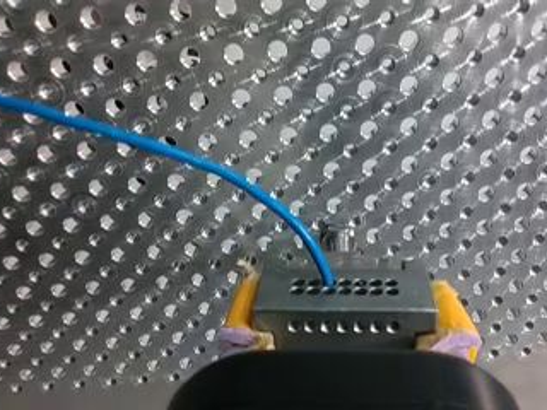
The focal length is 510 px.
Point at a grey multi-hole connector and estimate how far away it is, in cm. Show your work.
Pixel: (364, 313)
Endpoints: (253, 310), (434, 307)
Span in pixels = √((434 − 253)² + (310 − 307)²) = 181 px
Physical span ≈ 4.1 cm
Depth = focal length × physical span / span in pixels = 510 × 4.1 / 181 = 11.6 cm
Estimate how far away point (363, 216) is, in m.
0.28
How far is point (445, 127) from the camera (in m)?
0.26
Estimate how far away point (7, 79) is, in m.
0.24
